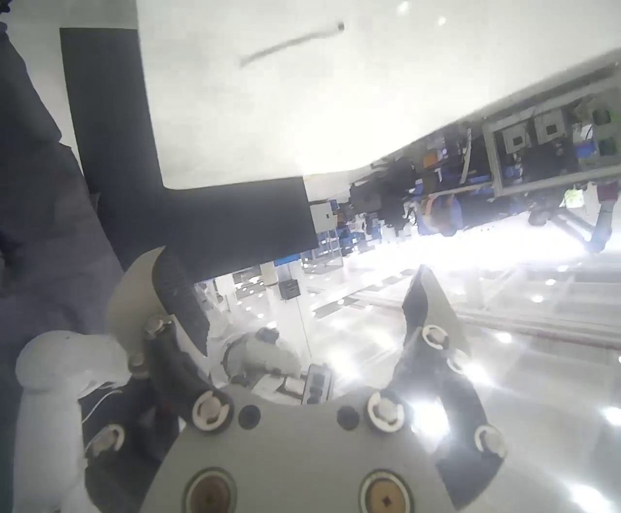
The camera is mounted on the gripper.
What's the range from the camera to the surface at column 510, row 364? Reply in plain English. It's roughly 4078 mm from the lens.
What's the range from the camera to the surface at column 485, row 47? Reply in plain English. It's roughly 252 mm from the lens.
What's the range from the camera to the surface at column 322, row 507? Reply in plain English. It's roughly 44 mm from the lens.
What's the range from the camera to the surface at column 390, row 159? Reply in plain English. It's roughly 3336 mm from the lens.
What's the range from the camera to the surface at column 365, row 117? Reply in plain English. It's roughly 393 mm from the lens.
